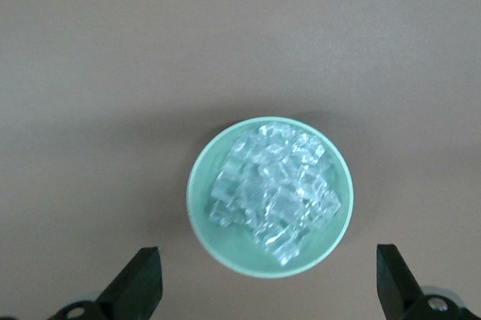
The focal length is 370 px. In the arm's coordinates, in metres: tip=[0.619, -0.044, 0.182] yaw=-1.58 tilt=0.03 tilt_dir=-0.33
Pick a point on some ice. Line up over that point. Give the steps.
Ice: at (270, 189)
Spot straight below the gripper: (277, 174)
Gap right in the picture ≈ -0.006 m
Gap up in the picture ≈ -0.013 m
Picture right, in the arm's axes = (cos(yaw), sin(yaw)) = (cos(-1.58), sin(-1.58)) = (-0.009, -1.000)
Picture up, in the arm's axes = (-sin(yaw), cos(yaw)) = (1.000, -0.009)
Move = gap right · picture right + gap up · picture up = -0.006 · (-0.009, -1.000) + (-0.013) · (1.000, -0.009) = (-0.013, 0.006) m
Goal = tip + move = (0.619, -0.044) + (-0.013, 0.006) = (0.606, -0.038) m
Distance to move = √((-0.013)² + 0.006²) = 0.014 m
Lined up before the move (within 0.02 m)? 0.014 < 0.02, so yes
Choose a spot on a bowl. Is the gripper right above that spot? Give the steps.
Bowl: at (231, 244)
Spot straight below the gripper: (277, 174)
Gap right in the picture ≈ -0.040 m
Gap up in the picture ≈ -0.062 m
Picture right, in the arm's axes = (cos(yaw), sin(yaw)) = (cos(-1.58), sin(-1.58)) = (-0.009, -1.000)
Picture up, in the arm's axes = (-sin(yaw), cos(yaw)) = (1.000, -0.009)
Move = gap right · picture right + gap up · picture up = -0.040 · (-0.009, -1.000) + (-0.062) · (1.000, -0.009) = (-0.062, 0.041) m
Goal = tip + move = (0.619, -0.044) + (-0.062, 0.041) = (0.557, -0.003) m
Distance to move = √((-0.062)² + 0.041²) = 0.074 m
Lined up (within 0.02 m)? 0.074 ≥ 0.02, so no
